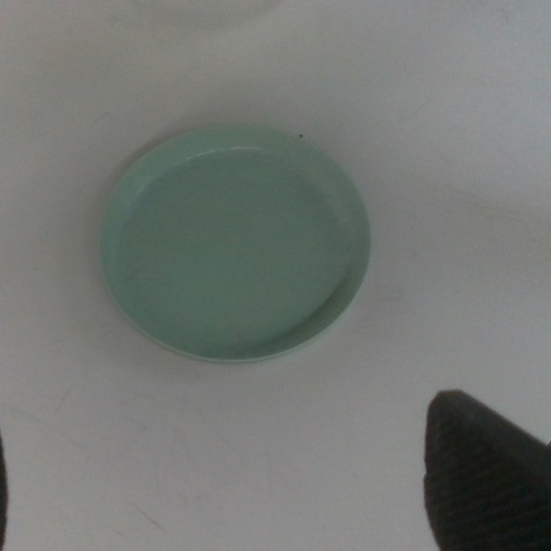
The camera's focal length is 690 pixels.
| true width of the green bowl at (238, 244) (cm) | 19.2 |
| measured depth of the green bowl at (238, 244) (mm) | 506 |
